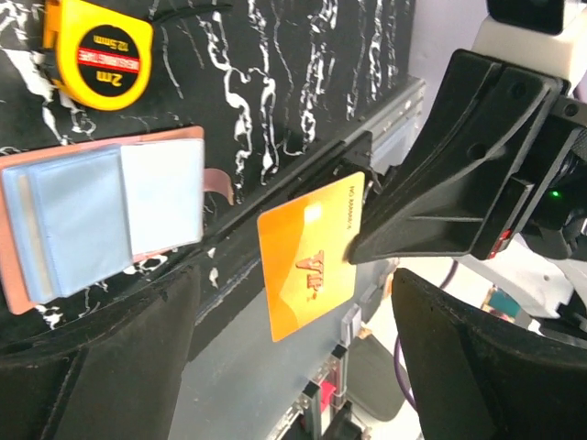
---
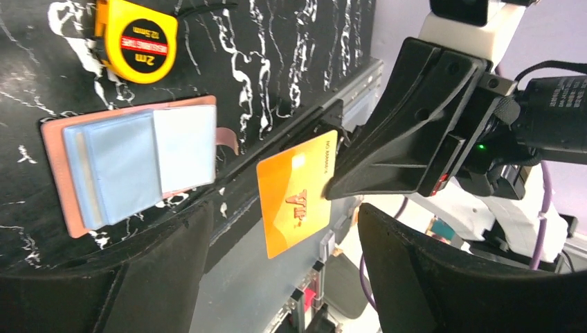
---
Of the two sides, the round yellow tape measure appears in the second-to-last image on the left.
